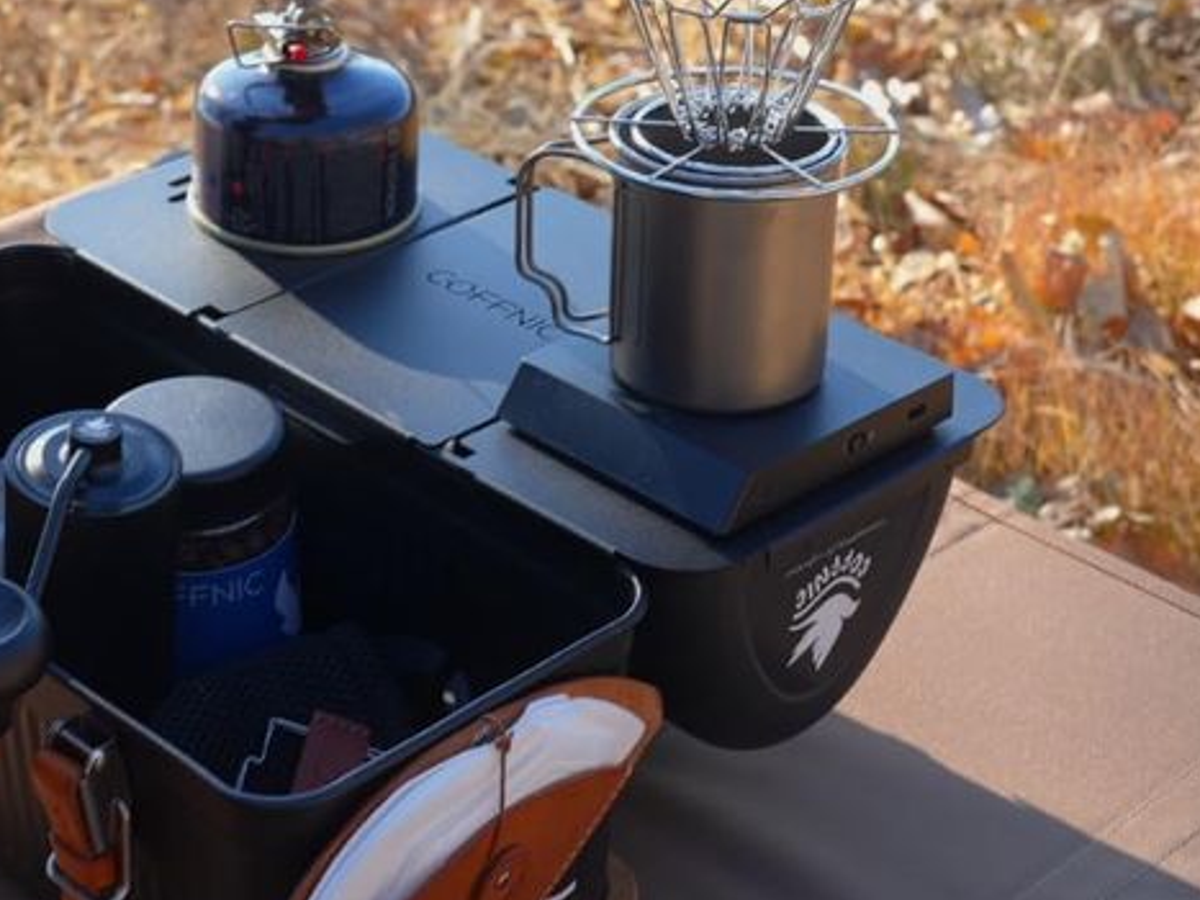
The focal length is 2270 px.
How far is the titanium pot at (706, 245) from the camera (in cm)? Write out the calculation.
Edges: (520, 166), (891, 164)
Physical span ≈ 16.8 cm
Span in the image = sqrt((891 - 520)^2 + (166 - 164)^2) = 371 px
Distance = focal length * physical span / span in the image = 2270 * 16.8 / 371 = 102.8 cm
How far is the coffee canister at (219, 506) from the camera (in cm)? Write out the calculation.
Edges: (182, 375), (255, 653)
Physical span ≈ 13.5 cm
Span in the image = sqrt((255 - 182)^2 + (653 - 375)^2) = 287 px
Distance = focal length * physical span / span in the image = 2270 * 13.5 / 287 = 106.8 cm
